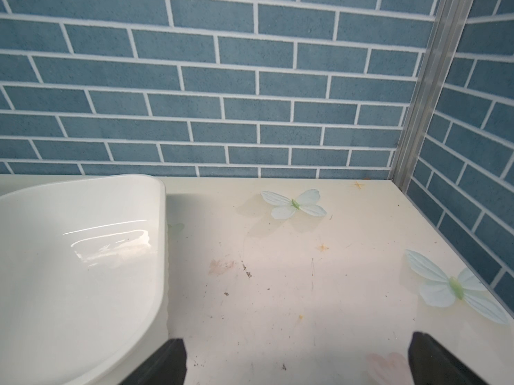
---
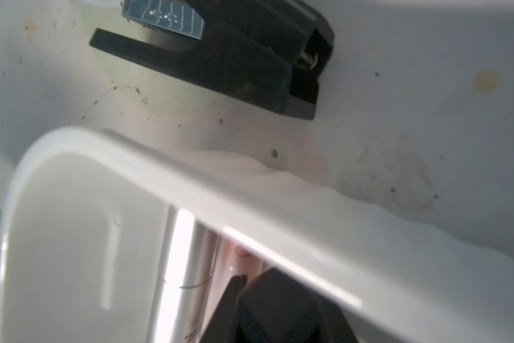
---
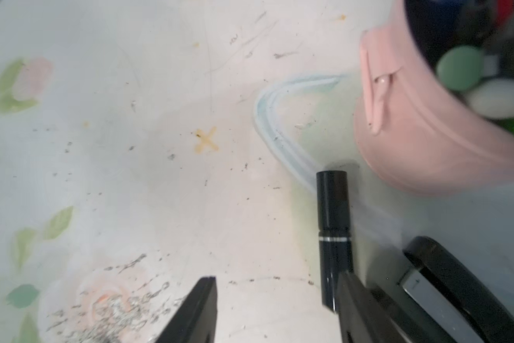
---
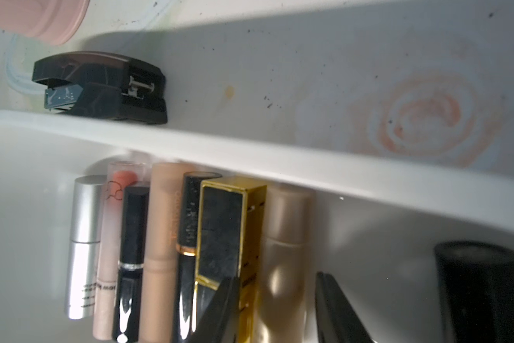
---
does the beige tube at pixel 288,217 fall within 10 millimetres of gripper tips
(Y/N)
N
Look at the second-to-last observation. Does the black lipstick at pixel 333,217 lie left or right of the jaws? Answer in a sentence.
To bring the tool in line with the black lipstick at pixel 333,217, nudge it right.
